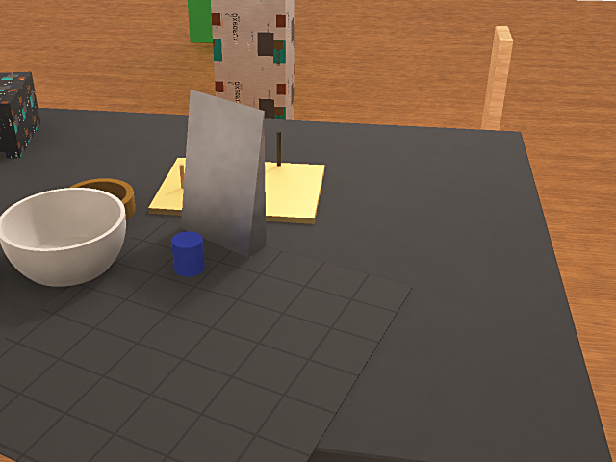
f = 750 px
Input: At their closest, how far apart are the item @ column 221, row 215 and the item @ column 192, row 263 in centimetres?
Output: 4
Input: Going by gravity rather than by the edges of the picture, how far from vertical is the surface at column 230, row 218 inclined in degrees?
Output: 11
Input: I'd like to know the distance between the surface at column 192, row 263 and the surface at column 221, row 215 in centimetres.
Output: 8
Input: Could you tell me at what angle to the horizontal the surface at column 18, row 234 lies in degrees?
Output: 72
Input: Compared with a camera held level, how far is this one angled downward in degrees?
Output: 31
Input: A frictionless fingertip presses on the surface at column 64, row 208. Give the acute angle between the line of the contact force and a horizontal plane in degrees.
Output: 11
